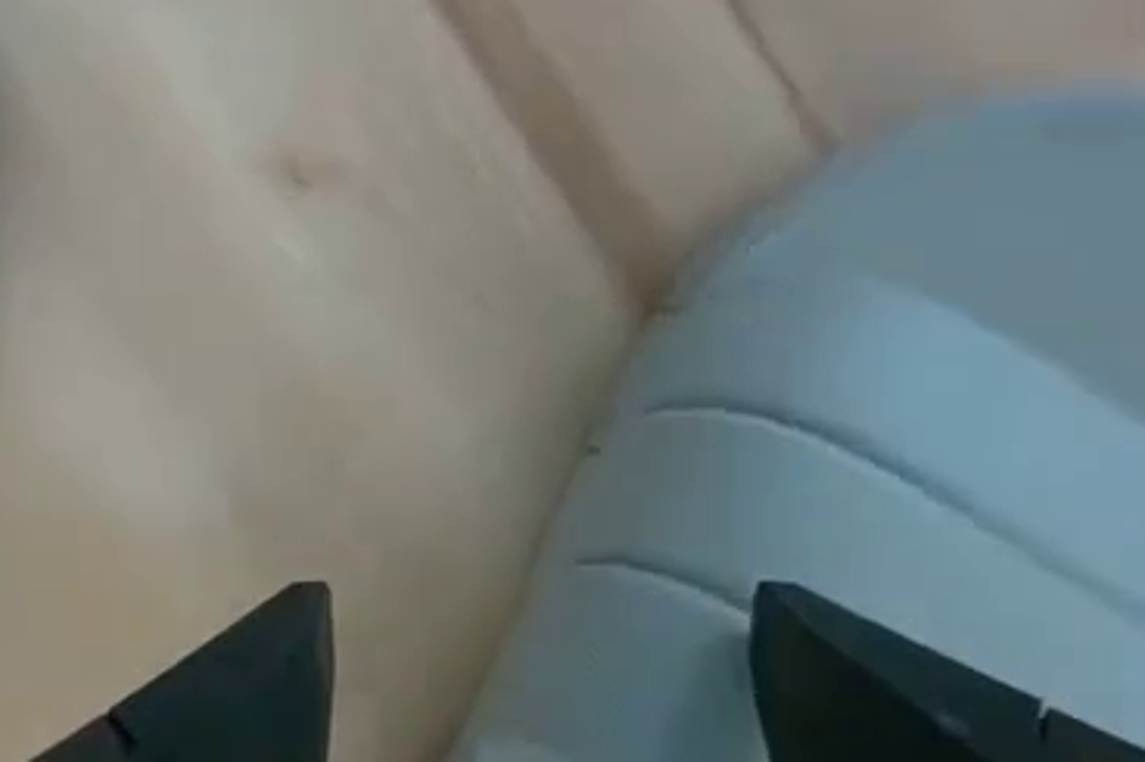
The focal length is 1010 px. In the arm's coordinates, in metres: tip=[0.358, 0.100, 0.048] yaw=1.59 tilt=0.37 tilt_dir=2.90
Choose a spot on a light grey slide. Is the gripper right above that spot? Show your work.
Light grey slide: at (1059, 303)
Spot straight below the gripper: (497, 567)
Error right in the picture ~ 0.093 m
Error up in the picture ~ 0.044 m
Picture right, in the arm's axes = (cos(yaw), sin(yaw)) = (cos(1.59), sin(1.59)) = (-0.019, 1.000)
Picture up, in the arm's axes = (-sin(yaw), cos(yaw)) = (-1.000, -0.019)
Move = error right * picture right + error up * picture up = 0.093 * (-0.019, 1.000) + 0.044 * (-1.000, -0.019) = (-0.046, 0.092) m
Goal = tip + move = (0.358, 0.100) + (-0.046, 0.092) = (0.312, 0.192) m
Distance to move = sqrt((-0.046)**2 + 0.092**2) = 0.103 m
Lined up (within 0.02 m)? 0.103 >= 0.02, so no
